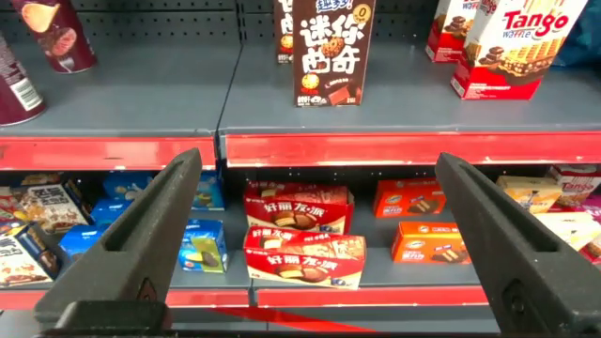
### The cookie box at pixel 328,49 — depth? (in cm)
about 36.8 cm

### For this image, is the spot at 339,223 less than 110 cm away from the camera? (Y/N)
Y

### Where along the depth axis is the spot at 420,319, counting from the camera? (in cm)
about 75.1 cm

### Camera distance of the spot at 158,88? (in cm)
about 45.2 cm

### Distance of the cookie box at pixel 328,49 relative to the spot at 420,319? (in cm)
about 69.5 cm

### For this image, determine the depth of the spot at 346,138. (in cm)
about 37.8 cm

### From the viewpoint of this shot, is the spot at 99,296 under 5 cm away? (Y/N)
N

### Depth estimate for the spot at 99,219, please. (in cm)
about 62.0 cm

